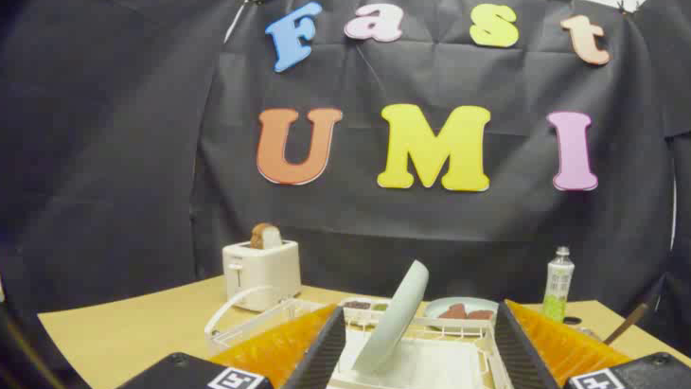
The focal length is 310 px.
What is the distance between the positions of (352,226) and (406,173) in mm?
259

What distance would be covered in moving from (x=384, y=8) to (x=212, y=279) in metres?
1.304

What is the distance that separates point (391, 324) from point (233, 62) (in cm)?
124.4

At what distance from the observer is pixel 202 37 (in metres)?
0.987

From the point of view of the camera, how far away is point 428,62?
0.966m

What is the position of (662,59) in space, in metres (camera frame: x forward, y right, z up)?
(0.557, 1.170, 0.631)

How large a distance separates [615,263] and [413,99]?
0.963m

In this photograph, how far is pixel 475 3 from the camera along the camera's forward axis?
93.6 cm

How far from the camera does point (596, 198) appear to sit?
74.2cm

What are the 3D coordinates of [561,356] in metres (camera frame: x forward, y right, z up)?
(0.073, 0.071, -0.069)

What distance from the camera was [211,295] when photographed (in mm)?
727

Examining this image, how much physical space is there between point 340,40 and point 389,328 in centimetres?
114.0

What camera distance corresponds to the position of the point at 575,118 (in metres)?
0.783

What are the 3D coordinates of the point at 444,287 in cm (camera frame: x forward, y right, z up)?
(87.2, 29.3, -33.5)

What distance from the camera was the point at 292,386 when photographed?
0.080m

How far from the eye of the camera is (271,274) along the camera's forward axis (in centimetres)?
68.5

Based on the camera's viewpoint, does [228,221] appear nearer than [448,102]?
No

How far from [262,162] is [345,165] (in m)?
0.310

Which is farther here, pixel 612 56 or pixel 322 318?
pixel 612 56

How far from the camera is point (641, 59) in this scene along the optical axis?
66.1 cm

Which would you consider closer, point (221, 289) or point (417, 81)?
point (221, 289)
